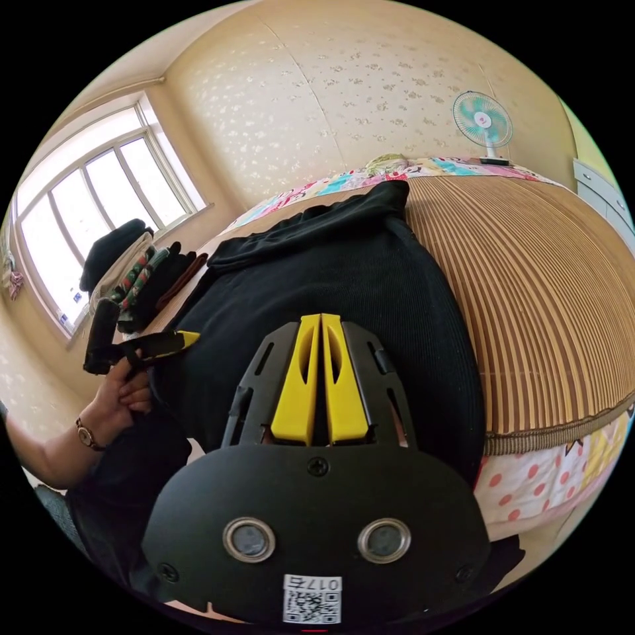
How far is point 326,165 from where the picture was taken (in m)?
1.26

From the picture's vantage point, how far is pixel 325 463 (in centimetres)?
4.6

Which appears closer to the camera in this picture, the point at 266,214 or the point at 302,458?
the point at 302,458

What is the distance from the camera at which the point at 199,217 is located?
1.56m

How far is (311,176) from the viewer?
1.39 metres

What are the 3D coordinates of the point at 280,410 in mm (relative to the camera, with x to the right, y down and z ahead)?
(-14, 33, 67)

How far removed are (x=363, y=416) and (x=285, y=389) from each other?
3.3cm

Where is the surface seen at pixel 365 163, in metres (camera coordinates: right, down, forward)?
(0.388, -1.305, 1.133)

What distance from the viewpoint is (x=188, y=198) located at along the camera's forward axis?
156.8cm

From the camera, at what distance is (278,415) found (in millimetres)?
65

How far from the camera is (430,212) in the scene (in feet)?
0.93

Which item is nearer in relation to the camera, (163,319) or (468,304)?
(468,304)

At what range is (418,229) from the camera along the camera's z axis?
254mm

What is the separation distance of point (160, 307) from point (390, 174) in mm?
1222

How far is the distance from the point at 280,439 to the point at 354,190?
879 millimetres

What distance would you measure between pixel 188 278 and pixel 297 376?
2.684 ft

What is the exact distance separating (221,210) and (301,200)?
1.46 metres

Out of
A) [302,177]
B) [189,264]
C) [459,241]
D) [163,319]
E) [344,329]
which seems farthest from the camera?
[302,177]

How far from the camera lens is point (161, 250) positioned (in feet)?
1.80

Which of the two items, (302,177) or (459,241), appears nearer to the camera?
(459,241)

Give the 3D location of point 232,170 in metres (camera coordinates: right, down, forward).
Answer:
(-0.947, -1.718, 1.522)

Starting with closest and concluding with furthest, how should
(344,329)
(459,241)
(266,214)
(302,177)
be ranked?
(344,329) < (459,241) < (266,214) < (302,177)

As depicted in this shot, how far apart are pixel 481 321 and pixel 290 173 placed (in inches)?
78.05
